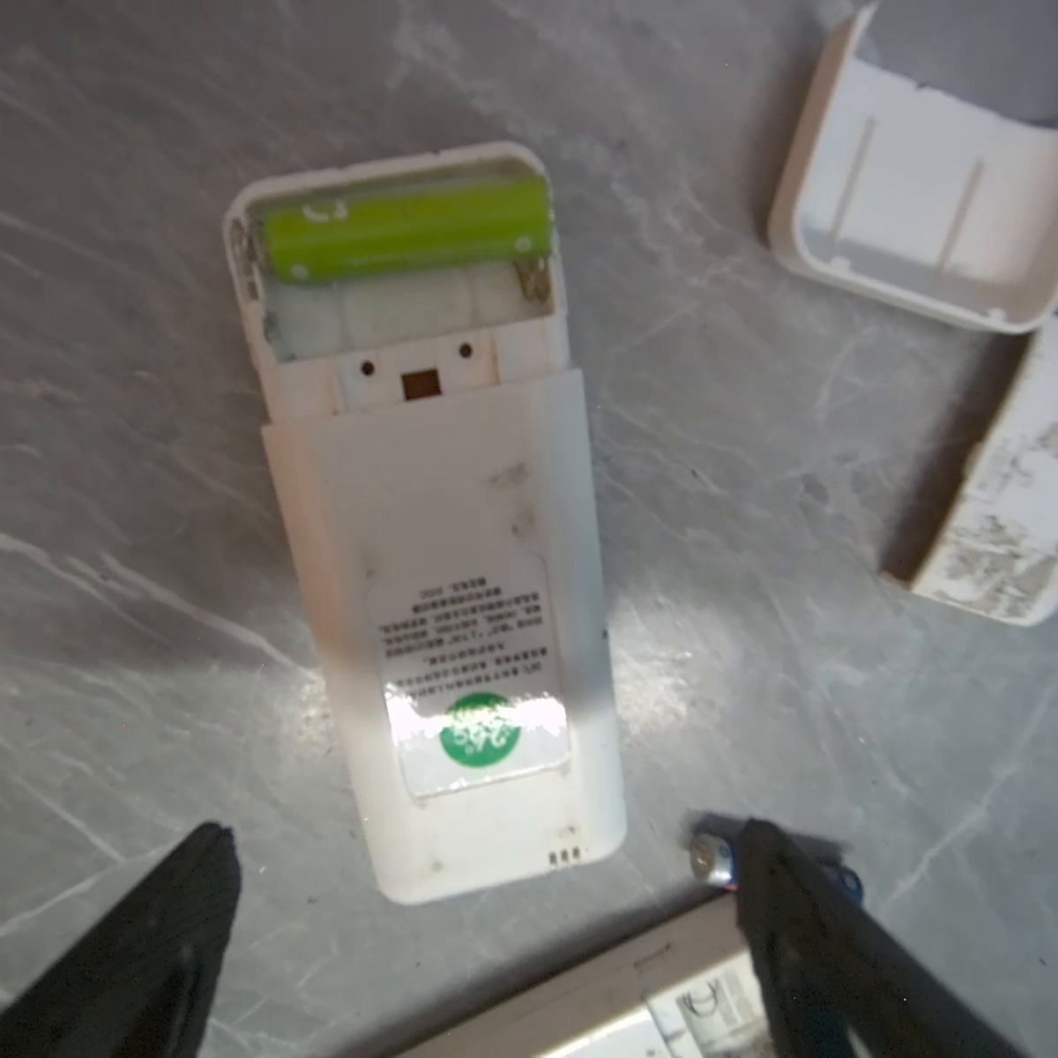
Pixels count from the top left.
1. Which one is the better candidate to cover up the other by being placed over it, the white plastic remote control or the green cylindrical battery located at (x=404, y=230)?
The white plastic remote control.
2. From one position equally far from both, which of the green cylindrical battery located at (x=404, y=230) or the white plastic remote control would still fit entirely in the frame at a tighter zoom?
The green cylindrical battery.
